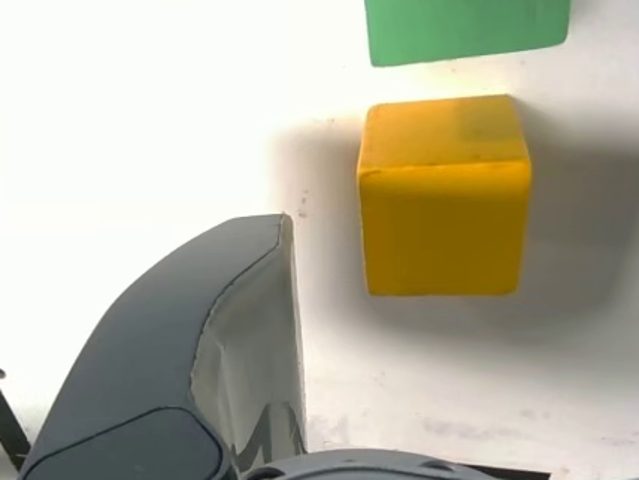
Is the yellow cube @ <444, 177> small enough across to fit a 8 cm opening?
yes

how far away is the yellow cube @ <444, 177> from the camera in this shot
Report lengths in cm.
around 13.8 cm

